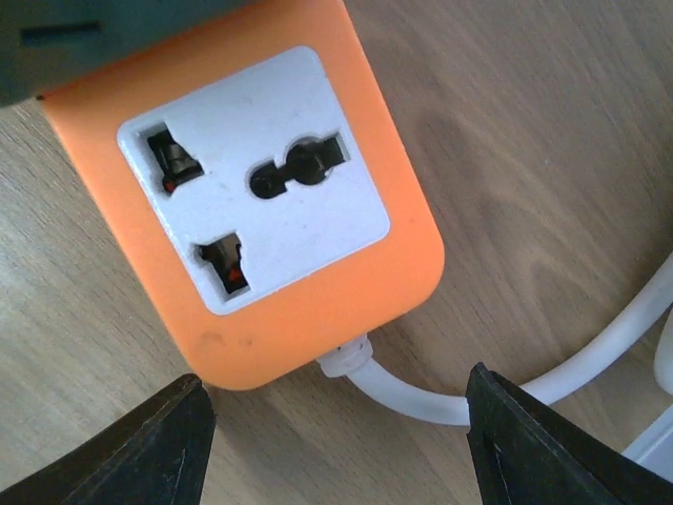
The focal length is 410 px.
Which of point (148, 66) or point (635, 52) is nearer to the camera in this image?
point (148, 66)

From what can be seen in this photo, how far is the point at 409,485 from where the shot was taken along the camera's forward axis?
11.2cm

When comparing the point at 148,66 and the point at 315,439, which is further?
the point at 315,439

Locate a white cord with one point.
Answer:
[421,395]

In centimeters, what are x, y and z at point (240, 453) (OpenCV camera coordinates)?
(-2.5, 5.0, 10.3)

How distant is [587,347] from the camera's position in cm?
11.3

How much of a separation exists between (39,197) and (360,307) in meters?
0.075

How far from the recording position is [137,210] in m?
0.063

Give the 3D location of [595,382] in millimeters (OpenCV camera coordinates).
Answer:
(74, 37, 118)

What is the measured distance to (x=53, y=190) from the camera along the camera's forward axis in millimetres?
89

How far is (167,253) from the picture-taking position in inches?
2.55

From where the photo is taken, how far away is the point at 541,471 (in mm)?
67

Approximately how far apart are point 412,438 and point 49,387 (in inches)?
3.55

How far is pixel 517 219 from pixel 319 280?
66mm

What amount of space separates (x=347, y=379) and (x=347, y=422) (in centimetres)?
1.2

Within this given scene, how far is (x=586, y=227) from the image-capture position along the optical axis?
0.110 metres

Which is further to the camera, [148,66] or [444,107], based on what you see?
[444,107]

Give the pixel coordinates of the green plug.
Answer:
(105, 42)

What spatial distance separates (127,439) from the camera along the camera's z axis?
0.210ft

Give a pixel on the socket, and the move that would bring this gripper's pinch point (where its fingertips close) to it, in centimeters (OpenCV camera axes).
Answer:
[273, 209], offset (-1.1, -4.0, -3.0)
